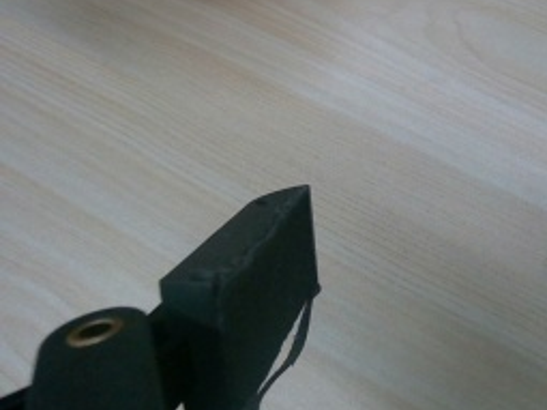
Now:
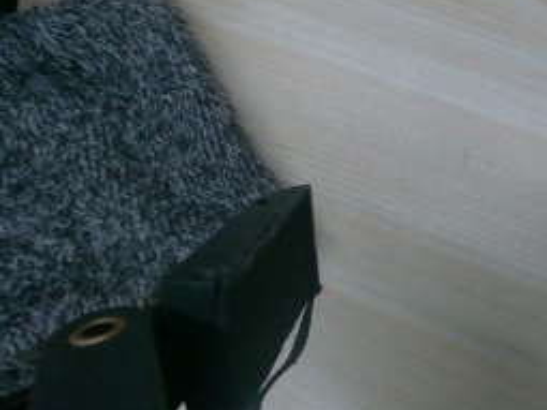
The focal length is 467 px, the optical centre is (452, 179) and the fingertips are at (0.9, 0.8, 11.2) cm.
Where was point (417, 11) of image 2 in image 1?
[502, 98]
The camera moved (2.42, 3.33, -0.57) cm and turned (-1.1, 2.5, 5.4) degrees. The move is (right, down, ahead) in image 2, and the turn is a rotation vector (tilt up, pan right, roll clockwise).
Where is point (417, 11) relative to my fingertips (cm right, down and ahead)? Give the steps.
In image 1: (502, 98)
Lens distortion: small
With the camera's turn undone = (502, 98) rotated by (1.1, -2.5, -5.4) degrees = (473, 86)
Parallax in y = 86 - 11 = 75 px
Pixels from centre = 86 - 179 = -93 px
Depth = (focal length · move down - pixels from centre · move ahead) / parallax = (467 · 3.33 - (-93) · (-0.57)) / 75 = (1555.11 - 53.01) / 75 = 1502.1 / 75 = 20.0 cm
Right of the camera = (x - centre x) · depth / focal length = (417 - 452) · 20.0 / 467 = -1.5 cm
Down from the camera = (y - centre y) · depth / focal length = (11 - 179) · 20.0 / 467 = -7.2 cm
Offset = (right, down, depth) - fingertips = (-1.5, -7.2, 20.0) - (0.9, 0.8, 11.2) = (-2.4, -8.0, 8.8) cm
Would closing now pinch that exact spot? no
